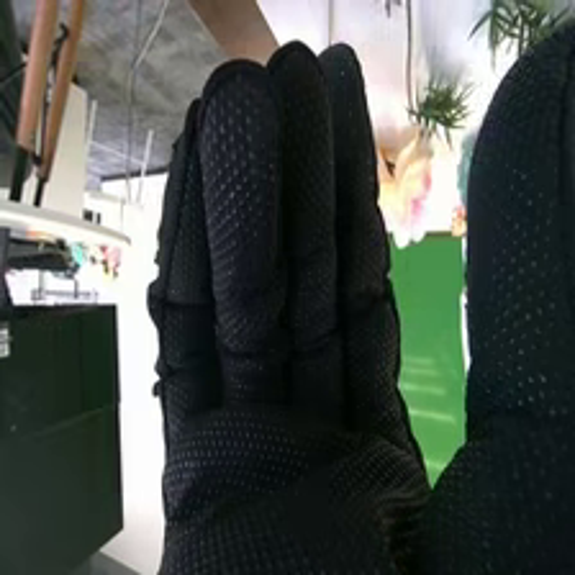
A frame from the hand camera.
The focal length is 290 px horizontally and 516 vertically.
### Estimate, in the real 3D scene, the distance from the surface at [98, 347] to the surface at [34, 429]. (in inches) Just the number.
6.6

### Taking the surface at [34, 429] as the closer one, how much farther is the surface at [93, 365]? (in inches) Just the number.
4.8

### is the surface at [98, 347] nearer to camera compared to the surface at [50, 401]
no

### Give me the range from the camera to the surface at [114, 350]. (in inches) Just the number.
31.2

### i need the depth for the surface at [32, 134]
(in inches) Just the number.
23.2

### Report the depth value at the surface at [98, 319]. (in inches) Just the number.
29.9

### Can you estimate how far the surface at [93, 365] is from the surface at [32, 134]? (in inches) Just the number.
12.9

